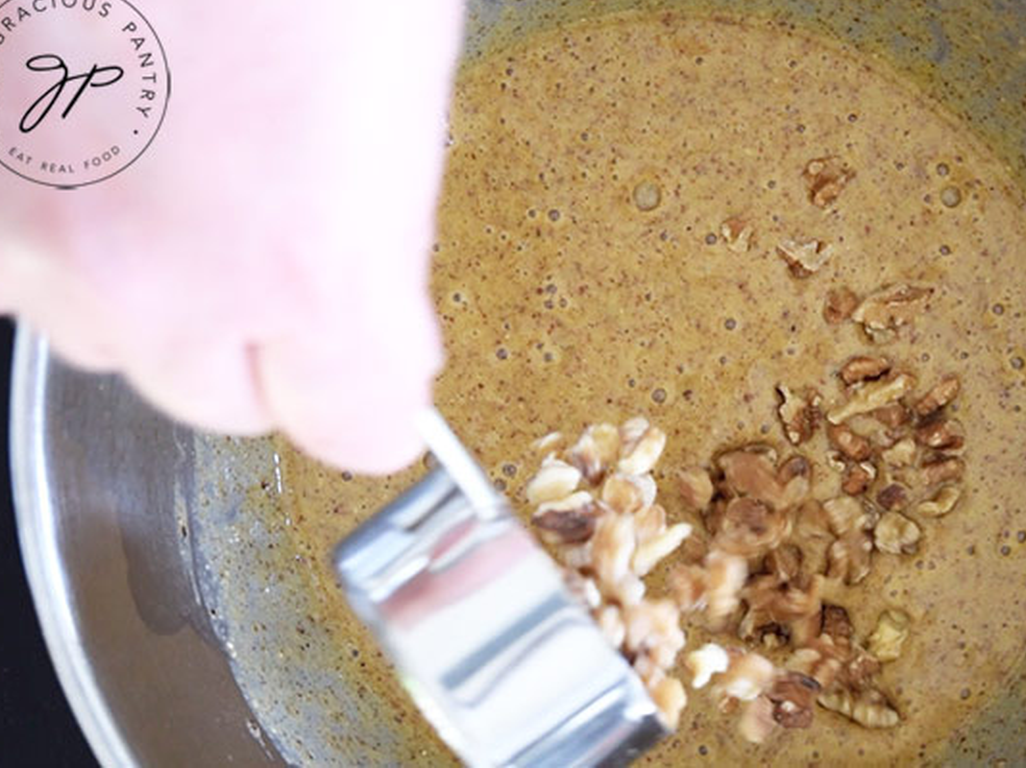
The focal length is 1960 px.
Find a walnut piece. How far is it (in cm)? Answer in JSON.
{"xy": [861, 707], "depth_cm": 35.2}
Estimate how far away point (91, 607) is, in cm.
32.8
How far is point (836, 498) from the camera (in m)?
0.357
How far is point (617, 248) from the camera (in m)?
0.360
